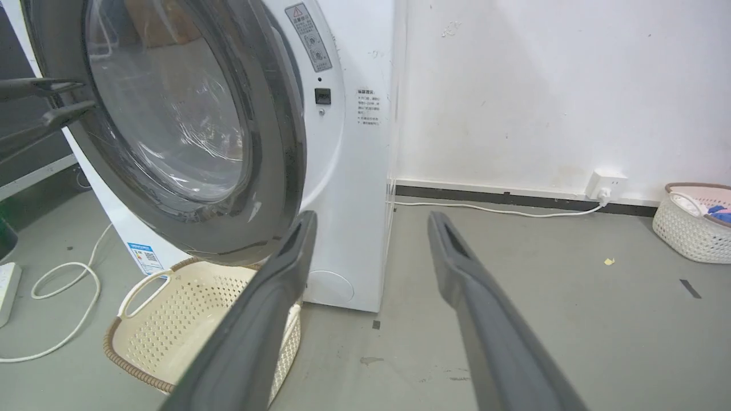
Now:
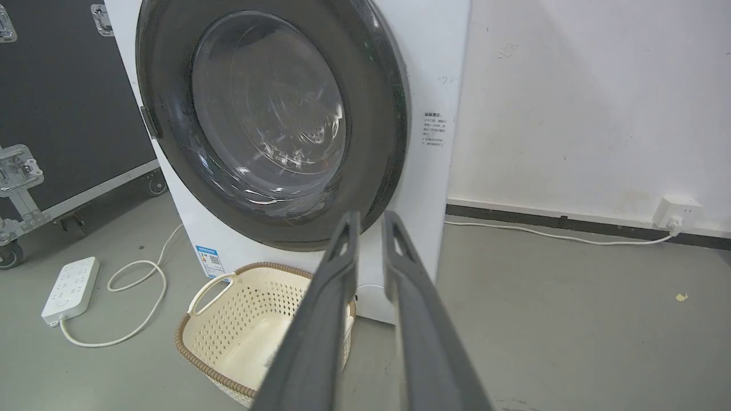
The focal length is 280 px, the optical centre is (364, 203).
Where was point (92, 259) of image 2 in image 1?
[12, 265]
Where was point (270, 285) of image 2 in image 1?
[213, 280]
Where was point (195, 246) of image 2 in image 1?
[127, 244]
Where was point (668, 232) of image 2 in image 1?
[598, 202]
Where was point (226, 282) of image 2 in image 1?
[162, 279]
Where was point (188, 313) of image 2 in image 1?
[119, 316]
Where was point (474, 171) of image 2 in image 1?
[423, 152]
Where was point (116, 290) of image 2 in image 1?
[41, 297]
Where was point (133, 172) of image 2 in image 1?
[56, 164]
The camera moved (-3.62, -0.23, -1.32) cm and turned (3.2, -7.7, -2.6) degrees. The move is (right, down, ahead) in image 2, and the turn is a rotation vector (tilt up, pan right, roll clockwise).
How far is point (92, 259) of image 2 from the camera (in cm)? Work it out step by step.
Match in image 1: (12, 265)
Lens distortion: too large to triangulate
Depth by eye ≈ 86.6 cm
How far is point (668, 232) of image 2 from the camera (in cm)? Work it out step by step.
Match in image 1: (598, 202)
Lens distortion: too large to triangulate
Depth by eye ≈ 83.6 cm
